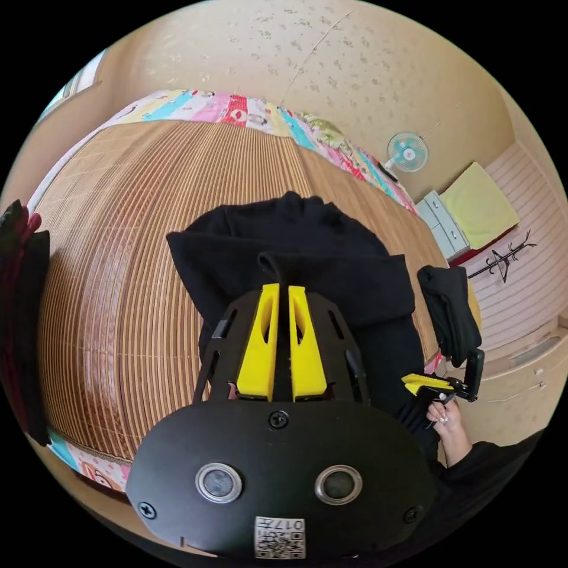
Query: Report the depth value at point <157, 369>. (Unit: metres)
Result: 0.161
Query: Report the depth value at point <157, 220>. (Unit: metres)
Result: 0.227
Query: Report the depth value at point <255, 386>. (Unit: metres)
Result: 0.062
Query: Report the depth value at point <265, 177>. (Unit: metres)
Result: 0.381
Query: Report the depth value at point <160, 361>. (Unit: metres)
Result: 0.167
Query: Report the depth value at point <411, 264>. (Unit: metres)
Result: 0.613
